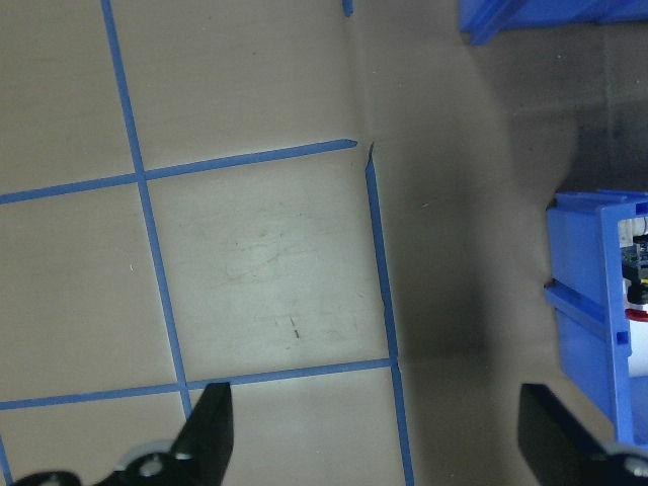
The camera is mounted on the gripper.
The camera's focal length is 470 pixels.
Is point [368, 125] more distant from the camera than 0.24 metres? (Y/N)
Y
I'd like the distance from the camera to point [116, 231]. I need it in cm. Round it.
Estimated at 51 centimetres.
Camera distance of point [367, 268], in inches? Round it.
The camera is 19 inches from point [367, 268].
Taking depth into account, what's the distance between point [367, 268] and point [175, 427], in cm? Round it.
Approximately 29 centimetres.
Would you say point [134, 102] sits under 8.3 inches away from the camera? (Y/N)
N
